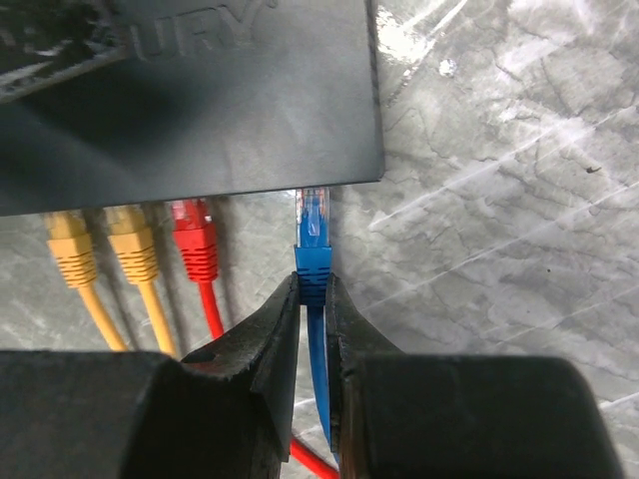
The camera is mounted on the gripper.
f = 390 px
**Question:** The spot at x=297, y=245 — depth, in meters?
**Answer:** 0.144 m

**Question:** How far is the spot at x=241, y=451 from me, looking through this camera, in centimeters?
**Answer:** 6.3 cm

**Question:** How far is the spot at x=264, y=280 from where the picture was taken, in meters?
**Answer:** 0.163 m

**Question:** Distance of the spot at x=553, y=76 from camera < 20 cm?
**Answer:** Yes

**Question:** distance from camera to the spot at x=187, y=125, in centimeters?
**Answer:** 12.5 cm

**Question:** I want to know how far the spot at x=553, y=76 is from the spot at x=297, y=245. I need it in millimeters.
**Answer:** 101 mm

